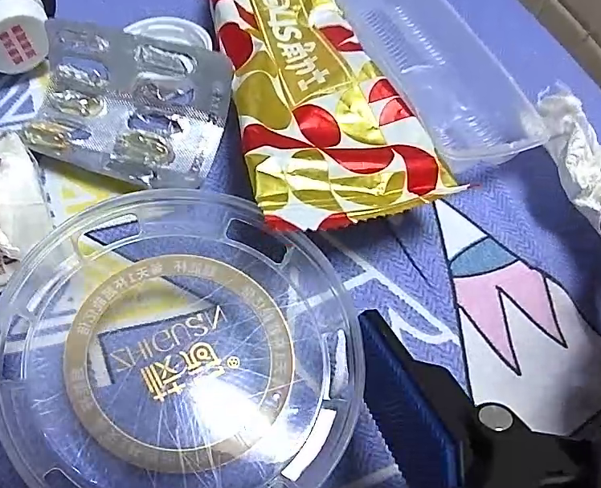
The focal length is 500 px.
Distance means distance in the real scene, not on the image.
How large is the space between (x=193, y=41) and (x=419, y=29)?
0.362 feet

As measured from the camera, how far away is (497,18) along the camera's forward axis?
26.4 centimetres

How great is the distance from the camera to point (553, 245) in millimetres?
182

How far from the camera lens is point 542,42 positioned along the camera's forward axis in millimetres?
263

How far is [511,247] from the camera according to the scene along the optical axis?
0.581 ft

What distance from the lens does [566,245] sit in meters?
0.18

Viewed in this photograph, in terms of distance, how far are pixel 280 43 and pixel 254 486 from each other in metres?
0.16

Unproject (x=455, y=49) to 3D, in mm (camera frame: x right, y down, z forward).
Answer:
(75, -85, 207)

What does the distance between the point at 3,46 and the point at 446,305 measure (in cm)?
18.8

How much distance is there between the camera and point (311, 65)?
0.18 metres

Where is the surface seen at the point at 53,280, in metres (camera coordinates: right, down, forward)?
(-0.061, 0.010, 0.113)

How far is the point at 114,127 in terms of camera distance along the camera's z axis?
0.548ft

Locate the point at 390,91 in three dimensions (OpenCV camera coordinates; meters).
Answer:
(0.033, -0.051, 0.164)

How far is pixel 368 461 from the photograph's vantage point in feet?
0.43

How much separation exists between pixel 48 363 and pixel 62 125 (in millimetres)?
99

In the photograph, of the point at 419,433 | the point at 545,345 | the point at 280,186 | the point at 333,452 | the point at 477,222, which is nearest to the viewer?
the point at 419,433

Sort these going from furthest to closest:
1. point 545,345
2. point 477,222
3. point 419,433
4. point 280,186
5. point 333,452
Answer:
point 477,222 > point 545,345 > point 280,186 > point 333,452 > point 419,433

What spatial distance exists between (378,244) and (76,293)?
3.87 inches

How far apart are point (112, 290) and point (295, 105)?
89 mm

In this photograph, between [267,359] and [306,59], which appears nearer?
[267,359]

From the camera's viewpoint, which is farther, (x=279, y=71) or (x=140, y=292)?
(x=279, y=71)

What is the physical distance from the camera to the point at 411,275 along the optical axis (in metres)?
0.16

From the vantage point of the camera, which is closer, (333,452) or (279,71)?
(333,452)
